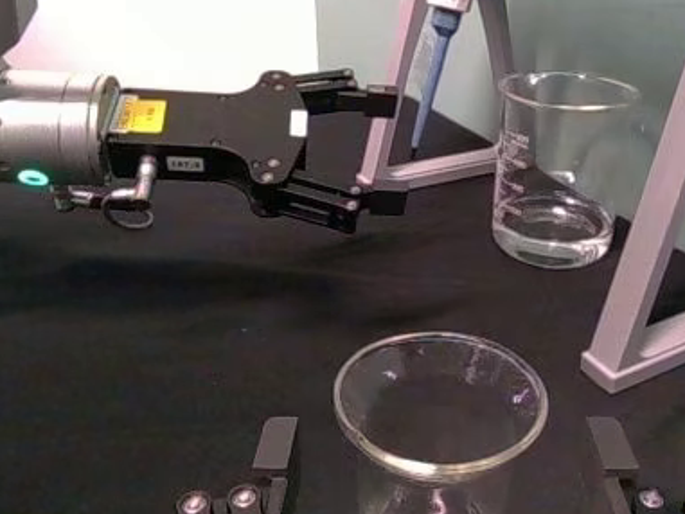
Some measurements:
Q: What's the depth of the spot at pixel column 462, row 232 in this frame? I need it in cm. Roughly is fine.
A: It's about 53 cm away.
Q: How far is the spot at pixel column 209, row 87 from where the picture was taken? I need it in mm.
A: 1034 mm from the camera.
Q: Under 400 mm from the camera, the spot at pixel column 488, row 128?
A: no
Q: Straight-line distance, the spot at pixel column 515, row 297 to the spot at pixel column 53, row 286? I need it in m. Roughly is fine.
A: About 0.30 m.
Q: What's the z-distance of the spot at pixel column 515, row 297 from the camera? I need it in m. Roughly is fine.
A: Depth: 0.45 m.
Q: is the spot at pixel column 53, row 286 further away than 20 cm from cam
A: yes
